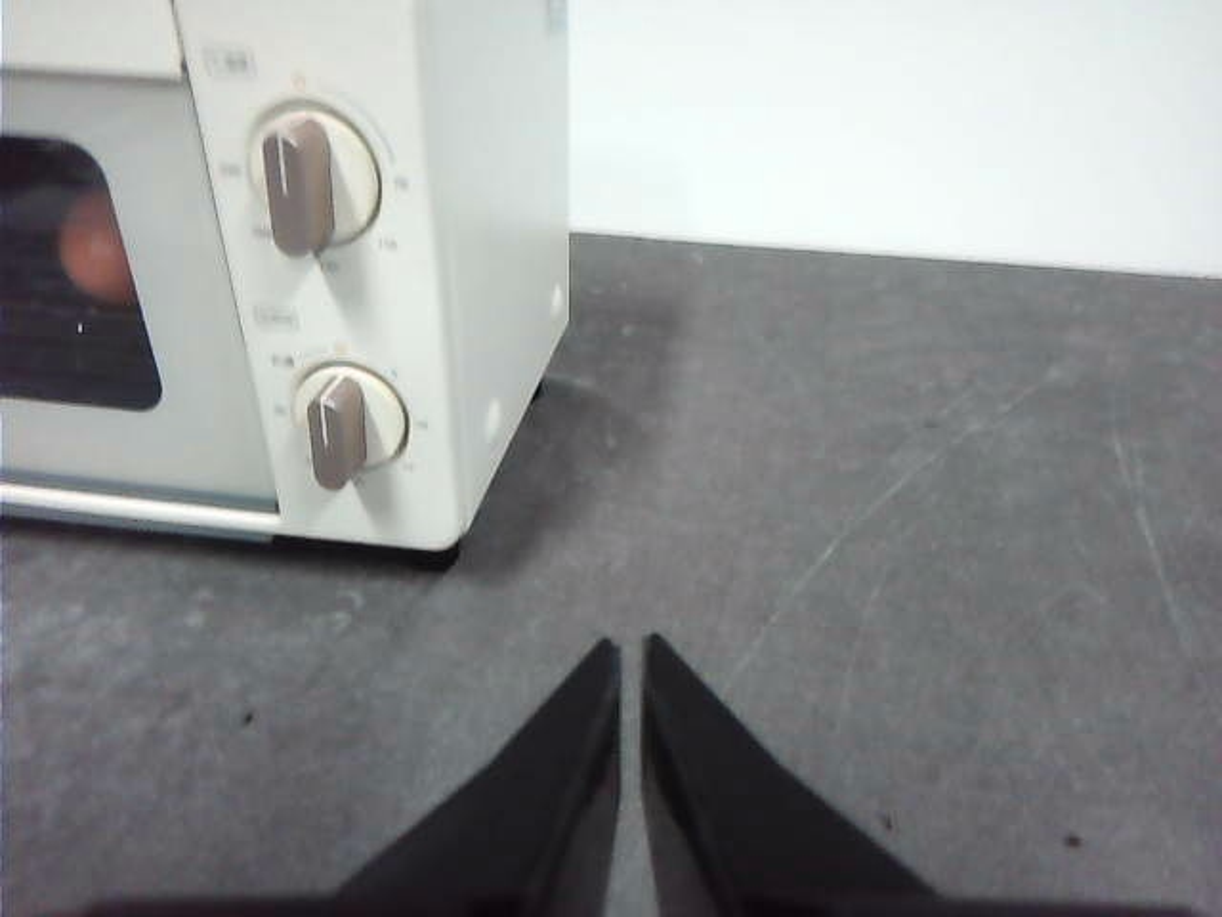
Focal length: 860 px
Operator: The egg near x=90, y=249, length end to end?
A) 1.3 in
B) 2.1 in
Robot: A) 1.3 in
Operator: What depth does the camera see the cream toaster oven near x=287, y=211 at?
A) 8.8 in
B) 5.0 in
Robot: A) 8.8 in
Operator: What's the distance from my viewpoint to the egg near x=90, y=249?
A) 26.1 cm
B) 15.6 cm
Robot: A) 26.1 cm
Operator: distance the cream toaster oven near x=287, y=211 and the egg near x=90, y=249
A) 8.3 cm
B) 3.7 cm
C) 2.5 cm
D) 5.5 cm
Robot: A) 8.3 cm
